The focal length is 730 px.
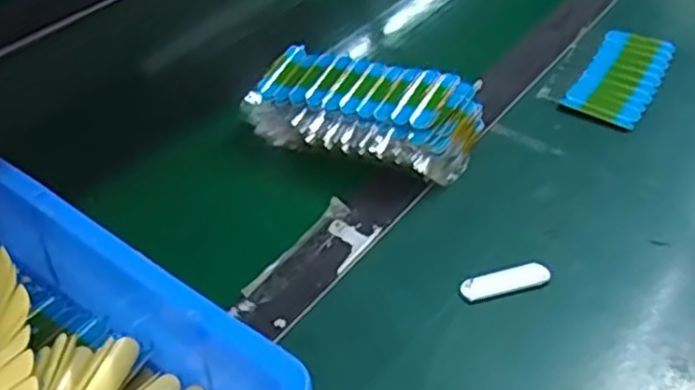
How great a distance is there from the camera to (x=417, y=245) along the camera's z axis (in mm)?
505

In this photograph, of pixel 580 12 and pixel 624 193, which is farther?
pixel 580 12

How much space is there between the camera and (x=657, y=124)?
0.61 metres

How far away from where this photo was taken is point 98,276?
0.42 metres

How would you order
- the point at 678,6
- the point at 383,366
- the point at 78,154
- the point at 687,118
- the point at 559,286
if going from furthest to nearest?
the point at 78,154, the point at 678,6, the point at 687,118, the point at 559,286, the point at 383,366

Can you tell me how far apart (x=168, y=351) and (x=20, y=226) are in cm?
14.3

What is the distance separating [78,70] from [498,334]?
1.49 metres

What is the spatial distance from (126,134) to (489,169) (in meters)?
1.38

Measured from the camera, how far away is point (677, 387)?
0.42 metres

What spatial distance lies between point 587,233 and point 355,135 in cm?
18.0

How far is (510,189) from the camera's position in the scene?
0.54 metres

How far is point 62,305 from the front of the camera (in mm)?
454

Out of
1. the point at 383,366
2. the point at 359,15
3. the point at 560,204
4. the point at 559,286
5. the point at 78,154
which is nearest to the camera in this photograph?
the point at 383,366

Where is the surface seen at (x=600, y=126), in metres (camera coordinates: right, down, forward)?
(0.208, -0.057, 0.603)

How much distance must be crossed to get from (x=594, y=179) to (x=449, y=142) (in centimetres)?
11.4

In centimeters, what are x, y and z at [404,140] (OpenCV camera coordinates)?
(4.0, -3.9, 52.3)

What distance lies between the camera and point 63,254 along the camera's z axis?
44.2 centimetres

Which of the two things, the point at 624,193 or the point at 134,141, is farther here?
the point at 134,141

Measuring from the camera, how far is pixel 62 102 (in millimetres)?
1718

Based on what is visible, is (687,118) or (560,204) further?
(687,118)

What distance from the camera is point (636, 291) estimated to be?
0.47 meters

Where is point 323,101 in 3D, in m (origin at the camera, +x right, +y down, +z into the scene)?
(-0.019, -0.073, 0.571)

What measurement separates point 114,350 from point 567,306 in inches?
10.85
